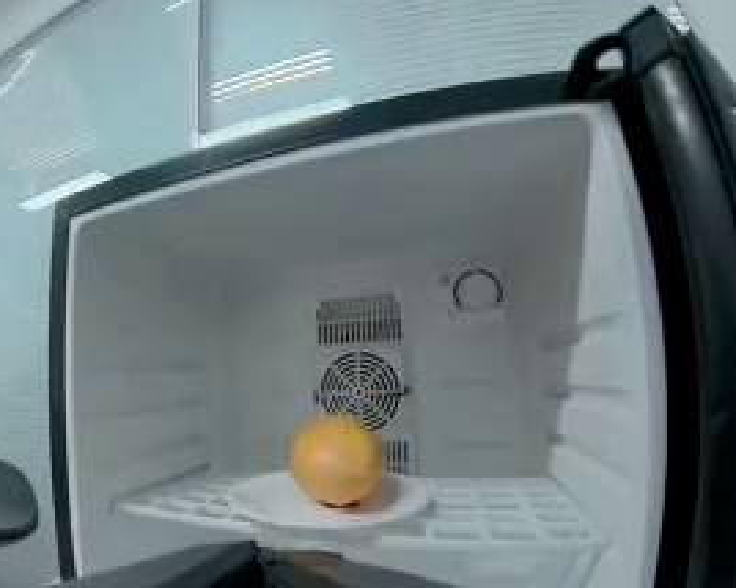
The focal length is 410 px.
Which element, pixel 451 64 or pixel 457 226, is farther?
pixel 451 64

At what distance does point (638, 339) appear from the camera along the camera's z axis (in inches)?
7.86

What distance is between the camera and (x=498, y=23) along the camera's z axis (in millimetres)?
795

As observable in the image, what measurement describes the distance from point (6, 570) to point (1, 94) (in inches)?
67.87

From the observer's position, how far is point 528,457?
0.38 m

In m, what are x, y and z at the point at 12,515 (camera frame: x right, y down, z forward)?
(-0.114, 0.073, 0.092)

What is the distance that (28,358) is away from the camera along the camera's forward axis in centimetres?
88.1

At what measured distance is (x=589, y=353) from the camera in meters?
0.26

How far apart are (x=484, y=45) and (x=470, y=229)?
623 mm

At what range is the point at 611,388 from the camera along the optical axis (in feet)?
0.76

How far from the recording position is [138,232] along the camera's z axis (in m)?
0.29

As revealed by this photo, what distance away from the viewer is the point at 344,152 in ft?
0.78

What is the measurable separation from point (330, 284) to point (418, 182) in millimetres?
191

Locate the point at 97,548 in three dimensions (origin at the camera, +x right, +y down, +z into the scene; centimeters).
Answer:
(-20.1, 19.8, 23.8)

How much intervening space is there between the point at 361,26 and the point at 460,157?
78.5 cm

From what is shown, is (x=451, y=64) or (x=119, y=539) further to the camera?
(x=451, y=64)

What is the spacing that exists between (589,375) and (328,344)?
250 mm

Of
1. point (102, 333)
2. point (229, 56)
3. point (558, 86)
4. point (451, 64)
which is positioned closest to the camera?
point (558, 86)

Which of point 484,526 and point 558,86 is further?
point 484,526

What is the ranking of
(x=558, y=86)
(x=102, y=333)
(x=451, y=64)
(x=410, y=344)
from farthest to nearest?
(x=451, y=64), (x=410, y=344), (x=102, y=333), (x=558, y=86)

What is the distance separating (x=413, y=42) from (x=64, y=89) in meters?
1.05

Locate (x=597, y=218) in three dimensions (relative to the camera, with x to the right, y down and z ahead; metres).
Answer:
(0.131, -0.044, 0.236)

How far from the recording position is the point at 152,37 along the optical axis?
0.97 m
